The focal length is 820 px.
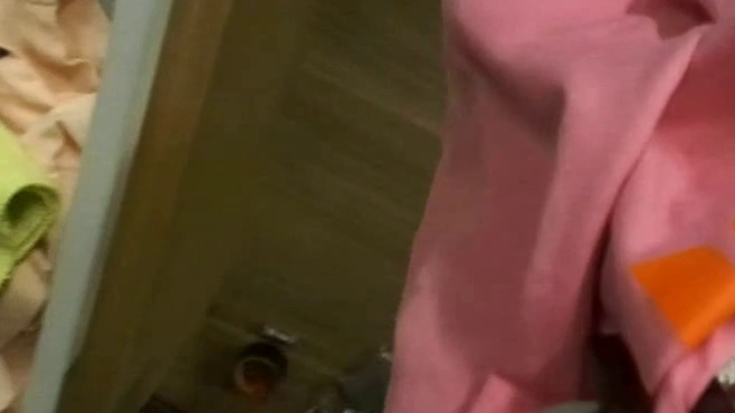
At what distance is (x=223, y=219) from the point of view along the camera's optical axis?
0.676 meters

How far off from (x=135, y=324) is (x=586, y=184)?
410 mm

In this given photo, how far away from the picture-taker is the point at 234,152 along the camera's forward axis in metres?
0.599

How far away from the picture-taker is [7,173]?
385 millimetres

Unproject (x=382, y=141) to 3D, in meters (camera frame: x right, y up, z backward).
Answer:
(0.015, 0.056, -0.730)

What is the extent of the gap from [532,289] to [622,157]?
0.031m

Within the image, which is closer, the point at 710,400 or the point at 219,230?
the point at 710,400

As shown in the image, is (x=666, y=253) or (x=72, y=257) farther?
(x=72, y=257)

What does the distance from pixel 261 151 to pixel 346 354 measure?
0.719 feet

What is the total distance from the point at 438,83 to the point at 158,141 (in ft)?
1.032

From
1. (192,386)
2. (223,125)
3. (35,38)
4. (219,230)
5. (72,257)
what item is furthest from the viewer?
(192,386)

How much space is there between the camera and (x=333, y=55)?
0.712 metres

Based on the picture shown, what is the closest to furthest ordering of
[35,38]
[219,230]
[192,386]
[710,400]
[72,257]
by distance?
[710,400] < [72,257] < [35,38] < [219,230] < [192,386]

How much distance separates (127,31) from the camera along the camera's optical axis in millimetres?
356

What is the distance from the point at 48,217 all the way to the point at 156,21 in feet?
0.359

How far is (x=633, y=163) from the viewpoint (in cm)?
15.3

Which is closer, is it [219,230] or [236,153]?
[236,153]

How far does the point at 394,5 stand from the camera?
2.265 ft

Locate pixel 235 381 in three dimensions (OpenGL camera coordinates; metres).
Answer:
(-0.129, -0.174, -0.828)

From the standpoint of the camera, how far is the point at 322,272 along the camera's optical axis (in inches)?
30.76

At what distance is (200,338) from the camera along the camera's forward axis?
2.686 feet

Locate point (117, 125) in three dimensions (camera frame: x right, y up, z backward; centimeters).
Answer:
(-10.3, 3.3, -37.0)

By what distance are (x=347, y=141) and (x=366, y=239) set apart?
9.3 centimetres
